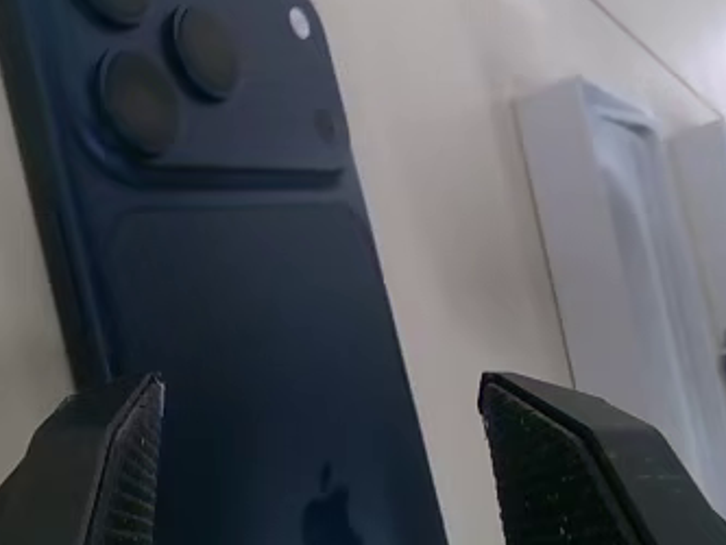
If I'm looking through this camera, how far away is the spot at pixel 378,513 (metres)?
Around 0.159m
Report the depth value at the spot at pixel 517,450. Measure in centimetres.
Around 9.6cm
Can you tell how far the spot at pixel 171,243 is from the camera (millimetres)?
Around 129mm
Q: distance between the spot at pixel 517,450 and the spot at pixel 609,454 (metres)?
Around 0.019m
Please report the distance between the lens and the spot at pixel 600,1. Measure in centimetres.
Around 41.4cm
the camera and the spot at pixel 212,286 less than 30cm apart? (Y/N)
Y
